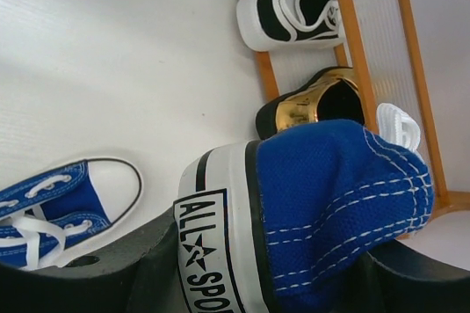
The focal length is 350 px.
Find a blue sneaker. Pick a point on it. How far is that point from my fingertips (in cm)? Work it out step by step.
Where the fingertips would meet: at (260, 198), depth ~ 14.9 cm
Blue sneaker: at (278, 214), depth ~ 9.8 cm
Ahead = object depth - fingertip depth = 9.8 - 14.9 = -5.1 cm
Right of the fingertips ~ 0.6 cm
Down from the fingertips ~ -0.2 cm
Distance = sqrt(ahead**2 + right**2 + down**2) = sqrt((-5.1)**2 + 0.6**2 + (-0.2)**2) = 5.1 cm
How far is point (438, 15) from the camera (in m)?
0.601
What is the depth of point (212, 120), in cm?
47.6
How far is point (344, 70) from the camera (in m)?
0.565
